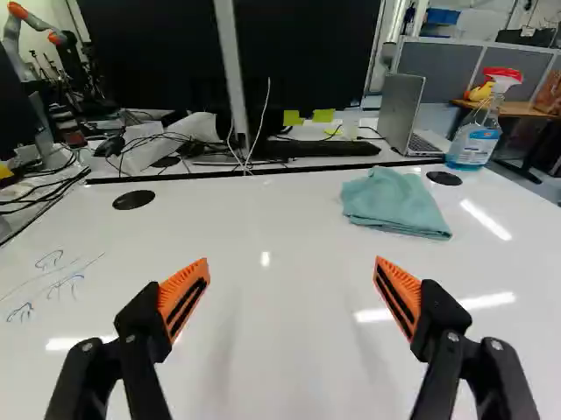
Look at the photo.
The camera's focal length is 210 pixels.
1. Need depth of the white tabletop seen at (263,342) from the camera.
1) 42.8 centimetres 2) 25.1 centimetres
2
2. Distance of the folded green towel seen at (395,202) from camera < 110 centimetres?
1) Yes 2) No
1
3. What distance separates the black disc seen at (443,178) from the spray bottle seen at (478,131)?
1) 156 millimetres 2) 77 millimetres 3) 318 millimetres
1
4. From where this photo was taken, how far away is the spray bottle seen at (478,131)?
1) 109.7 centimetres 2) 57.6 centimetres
2
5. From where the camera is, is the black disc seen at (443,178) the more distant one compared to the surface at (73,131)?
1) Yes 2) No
2
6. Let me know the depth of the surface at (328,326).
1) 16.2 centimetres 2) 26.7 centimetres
2
